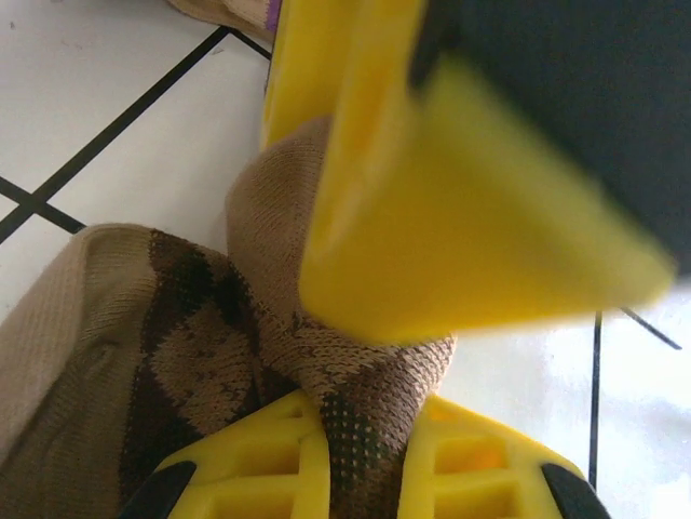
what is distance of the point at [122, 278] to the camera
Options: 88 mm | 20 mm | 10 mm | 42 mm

88 mm

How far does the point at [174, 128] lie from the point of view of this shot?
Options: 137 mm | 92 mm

137 mm

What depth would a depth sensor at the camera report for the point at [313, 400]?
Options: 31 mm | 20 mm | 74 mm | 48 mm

74 mm

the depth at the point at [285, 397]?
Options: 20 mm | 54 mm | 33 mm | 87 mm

87 mm

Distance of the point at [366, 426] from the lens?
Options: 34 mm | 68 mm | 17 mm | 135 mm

68 mm

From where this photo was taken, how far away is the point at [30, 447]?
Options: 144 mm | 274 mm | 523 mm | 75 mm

75 mm

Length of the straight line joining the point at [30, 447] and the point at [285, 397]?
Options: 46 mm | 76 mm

46 mm

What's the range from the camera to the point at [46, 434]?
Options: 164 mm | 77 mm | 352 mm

77 mm

